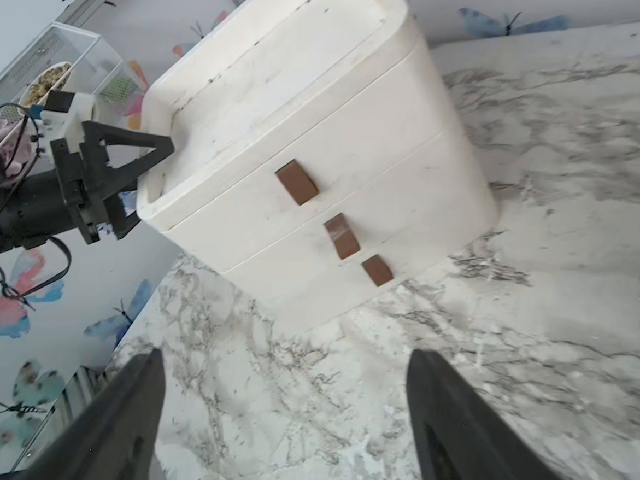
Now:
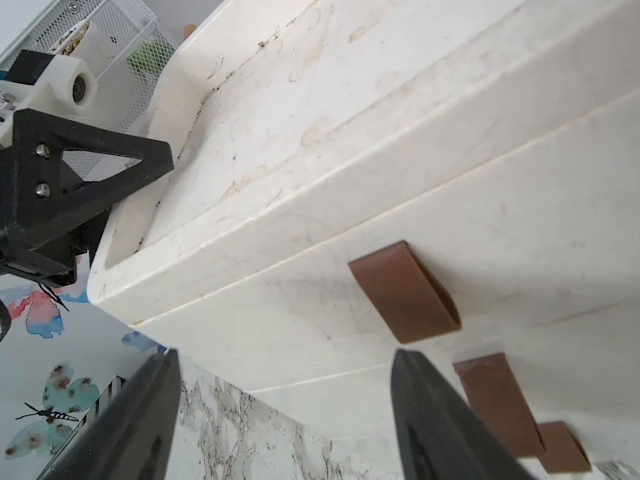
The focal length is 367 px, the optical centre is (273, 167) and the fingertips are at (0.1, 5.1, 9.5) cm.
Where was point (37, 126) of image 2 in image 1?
[96, 130]
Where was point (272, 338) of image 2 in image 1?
[238, 226]
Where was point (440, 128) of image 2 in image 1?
[305, 111]
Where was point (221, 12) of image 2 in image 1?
[183, 62]
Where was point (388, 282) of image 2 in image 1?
[291, 178]
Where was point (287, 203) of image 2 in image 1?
[251, 147]
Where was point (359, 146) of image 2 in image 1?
[276, 122]
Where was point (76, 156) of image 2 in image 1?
[112, 149]
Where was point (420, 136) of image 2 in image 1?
[298, 115]
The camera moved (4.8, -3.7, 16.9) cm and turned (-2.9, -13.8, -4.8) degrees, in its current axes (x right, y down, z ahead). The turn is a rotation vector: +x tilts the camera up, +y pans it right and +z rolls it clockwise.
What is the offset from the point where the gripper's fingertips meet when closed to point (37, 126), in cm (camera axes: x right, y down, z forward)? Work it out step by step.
Same point in image 1: (96, 130)
Lens distortion: small
Without the rotation = (96, 130) rotated by (2.9, 13.8, 4.8) degrees = (199, 105)
Disparity in x = 199 - 37 = 162 px
Pixels from centre = 199 - 273 = -74 px
Depth = (focal length × move right - pixels from centre × move ahead) / disparity = (367 × 4.8 - (-74) × 16.9) / 162 = (1761.6 - (-1250.6)) / 162 = 3012.2 / 162 = 18.6 cm
Right of the camera ≈ -12.0 cm
Down from the camera ≈ -1.9 cm
From the fingertips = (right, down, depth) - fingertips = (-12.0, -1.9, 18.6) - (0.1, 5.1, 9.5) = (-12.1, -7.0, 9.1) cm
Would the fingertips close on that exact spot? no
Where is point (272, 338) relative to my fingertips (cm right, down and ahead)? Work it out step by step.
Same point in image 1: (238, 226)
Lens distortion: small
Without the rotation = (238, 226) rotated by (2.9, 13.8, 4.8) degrees = (323, 208)
Disparity in y = 208 - 338 = -130 px
Pixels from centre = 208 - 167 = 41 px
Depth = (focal length × move down - pixels from centre × move ahead) / disparity = (367 × (-3.7) - 41 × 16.9) / (-130) = (-1357.9 - 692.9) / (-130) = -2050.8 / (-130) = 15.8 cm
Right of the camera ≈ 0.0 cm
Down from the camera ≈ 6.9 cm
From the fingertips = (right, down, depth) - fingertips = (0.0, 6.9, 15.8) - (0.1, 5.1, 9.5) = (-0.1, 1.8, 6.3) cm
Would the fingertips close on that exact spot? no
